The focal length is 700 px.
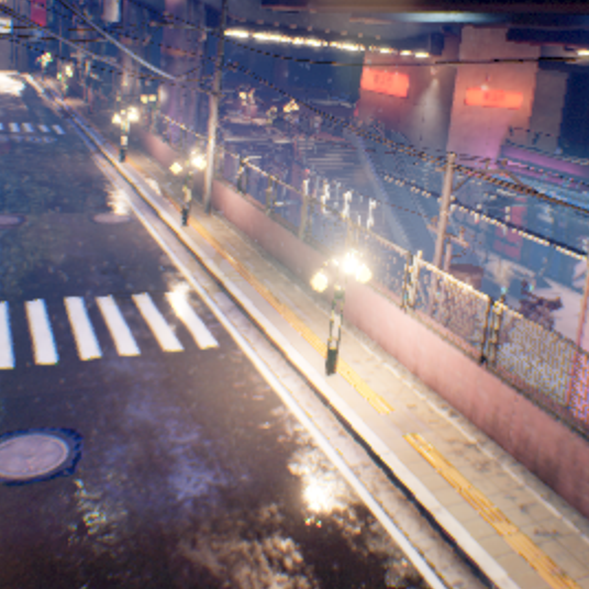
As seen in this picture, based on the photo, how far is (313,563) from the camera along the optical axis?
941 cm

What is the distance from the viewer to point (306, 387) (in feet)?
44.5

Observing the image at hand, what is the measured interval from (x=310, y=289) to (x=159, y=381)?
18.2 feet

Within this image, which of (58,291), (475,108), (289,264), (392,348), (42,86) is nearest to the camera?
(392,348)

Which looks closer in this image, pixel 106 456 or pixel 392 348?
pixel 106 456

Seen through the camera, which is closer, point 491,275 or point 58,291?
point 58,291

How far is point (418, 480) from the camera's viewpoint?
35.3 ft

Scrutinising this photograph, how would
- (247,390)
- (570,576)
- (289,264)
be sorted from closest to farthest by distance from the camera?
(570,576) → (247,390) → (289,264)

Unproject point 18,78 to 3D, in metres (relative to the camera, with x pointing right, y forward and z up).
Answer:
(-26.85, 68.96, 21.57)

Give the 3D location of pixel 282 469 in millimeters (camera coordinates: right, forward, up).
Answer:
(-111, 11189, -2444)

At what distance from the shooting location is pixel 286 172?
42557mm

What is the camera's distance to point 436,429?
12120 mm

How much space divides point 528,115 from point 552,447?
38.8 meters

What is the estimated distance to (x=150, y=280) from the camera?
60.0ft

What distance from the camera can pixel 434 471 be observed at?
11001 mm

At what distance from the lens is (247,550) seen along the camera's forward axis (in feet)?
31.4

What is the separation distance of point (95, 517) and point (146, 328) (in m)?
5.98

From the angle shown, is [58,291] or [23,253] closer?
[58,291]

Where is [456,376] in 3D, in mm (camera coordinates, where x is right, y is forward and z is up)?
(2875, 12630, -1347)

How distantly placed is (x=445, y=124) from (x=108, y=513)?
37.5 m

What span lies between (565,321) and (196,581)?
97.9ft

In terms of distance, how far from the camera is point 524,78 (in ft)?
143

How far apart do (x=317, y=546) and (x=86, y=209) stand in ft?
56.5
